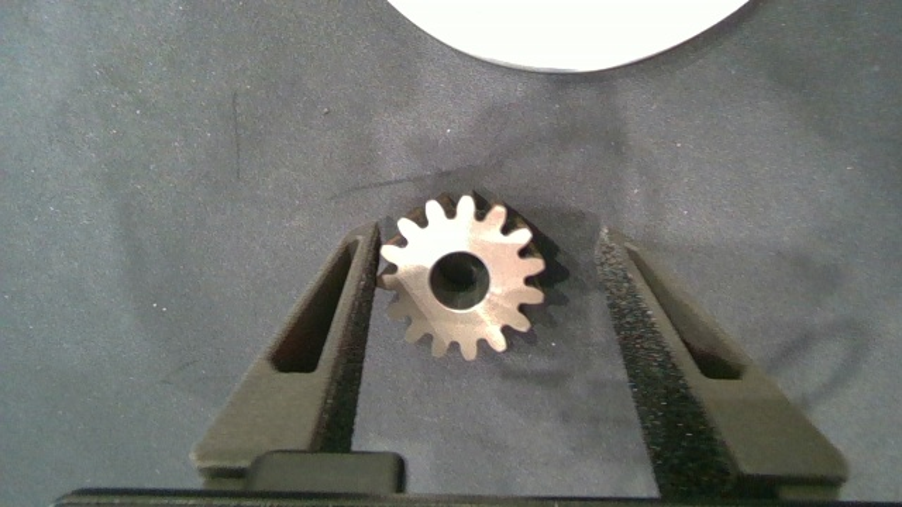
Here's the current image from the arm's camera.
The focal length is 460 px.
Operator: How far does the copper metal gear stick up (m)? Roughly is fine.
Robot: In this pose, the height of the copper metal gear is 0.03 m.
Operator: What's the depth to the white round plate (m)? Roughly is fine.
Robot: The estimated depth of the white round plate from the camera is 0.12 m.
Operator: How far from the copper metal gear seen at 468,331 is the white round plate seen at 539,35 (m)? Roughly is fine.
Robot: The distance separating the white round plate seen at 539,35 and the copper metal gear seen at 468,331 is roughly 0.08 m.
